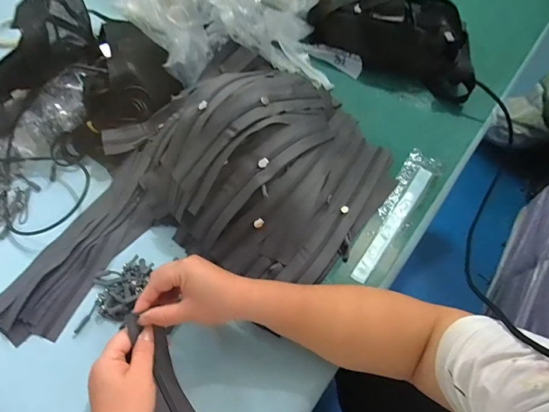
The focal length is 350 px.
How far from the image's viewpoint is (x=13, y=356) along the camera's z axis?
0.390 m

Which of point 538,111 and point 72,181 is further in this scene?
point 538,111

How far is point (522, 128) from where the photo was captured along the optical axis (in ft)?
4.410

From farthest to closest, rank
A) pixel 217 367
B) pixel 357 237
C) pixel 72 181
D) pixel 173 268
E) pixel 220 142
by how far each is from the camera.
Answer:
pixel 72 181 > pixel 357 237 > pixel 220 142 > pixel 217 367 > pixel 173 268

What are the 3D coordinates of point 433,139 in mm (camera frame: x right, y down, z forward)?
(252, -102, 580)

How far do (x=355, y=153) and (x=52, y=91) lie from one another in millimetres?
492

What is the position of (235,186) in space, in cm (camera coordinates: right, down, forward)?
(-4.9, -2.3, 43.1)

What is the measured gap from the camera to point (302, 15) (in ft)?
2.272

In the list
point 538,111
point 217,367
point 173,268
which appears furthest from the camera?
point 538,111

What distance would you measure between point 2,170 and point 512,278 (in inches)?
53.33

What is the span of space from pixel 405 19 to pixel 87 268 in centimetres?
63.5

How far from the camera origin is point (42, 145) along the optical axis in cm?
54.7

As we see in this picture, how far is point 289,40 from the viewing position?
0.687m

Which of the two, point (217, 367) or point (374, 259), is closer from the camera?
point (217, 367)

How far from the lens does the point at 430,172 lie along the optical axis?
1.751ft

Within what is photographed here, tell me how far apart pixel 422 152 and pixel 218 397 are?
46.6 centimetres

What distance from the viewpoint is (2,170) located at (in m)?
0.535

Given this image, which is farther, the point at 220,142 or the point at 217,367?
the point at 220,142

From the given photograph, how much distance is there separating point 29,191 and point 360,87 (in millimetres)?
579

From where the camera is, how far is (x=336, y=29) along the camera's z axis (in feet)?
2.186

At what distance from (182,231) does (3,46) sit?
2.062 feet

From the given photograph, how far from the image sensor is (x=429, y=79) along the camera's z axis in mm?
639

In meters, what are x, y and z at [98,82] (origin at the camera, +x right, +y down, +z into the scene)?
(-0.275, -0.188, 0.544)
